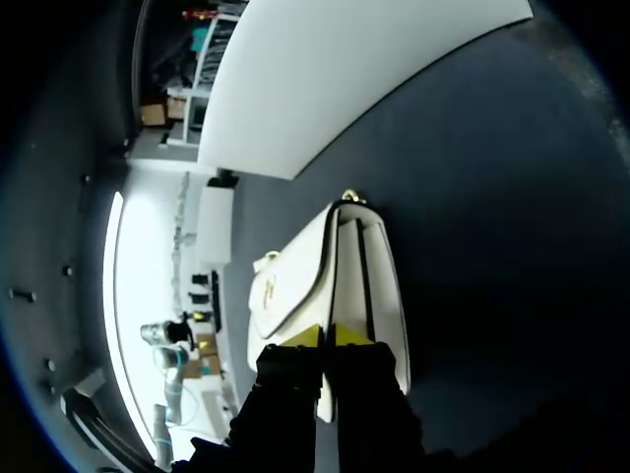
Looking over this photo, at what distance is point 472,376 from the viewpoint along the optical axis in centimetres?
8.3

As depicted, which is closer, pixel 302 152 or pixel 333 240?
pixel 333 240

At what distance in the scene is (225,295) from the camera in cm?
90.3

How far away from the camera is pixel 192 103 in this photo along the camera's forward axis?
2.058m

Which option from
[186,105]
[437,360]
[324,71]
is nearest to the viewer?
[437,360]

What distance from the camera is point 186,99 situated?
1902 mm

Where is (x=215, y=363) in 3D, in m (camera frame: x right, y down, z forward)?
(-1.581, 1.700, 2.343)

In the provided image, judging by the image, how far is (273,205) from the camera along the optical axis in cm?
37.5

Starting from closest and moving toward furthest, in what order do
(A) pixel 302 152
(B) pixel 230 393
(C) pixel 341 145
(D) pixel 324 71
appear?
(D) pixel 324 71
(C) pixel 341 145
(A) pixel 302 152
(B) pixel 230 393

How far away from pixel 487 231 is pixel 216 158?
0.283 meters

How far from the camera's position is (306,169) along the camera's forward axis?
0.892 feet

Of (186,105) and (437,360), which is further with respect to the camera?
(186,105)

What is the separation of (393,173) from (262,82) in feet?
0.448

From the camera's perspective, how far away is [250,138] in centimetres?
20.4

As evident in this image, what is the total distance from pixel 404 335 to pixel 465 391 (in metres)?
0.061

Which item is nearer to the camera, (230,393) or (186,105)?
(186,105)

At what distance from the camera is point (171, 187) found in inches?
104.70

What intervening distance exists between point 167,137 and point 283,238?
12.832 feet

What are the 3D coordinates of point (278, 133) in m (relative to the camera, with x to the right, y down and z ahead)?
(-0.052, -0.123, 0.204)

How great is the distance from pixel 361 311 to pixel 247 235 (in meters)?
0.479

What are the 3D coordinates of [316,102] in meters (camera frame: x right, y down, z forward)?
(-0.008, -0.135, 0.167)

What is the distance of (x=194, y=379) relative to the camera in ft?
7.116

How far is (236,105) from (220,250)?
694 mm
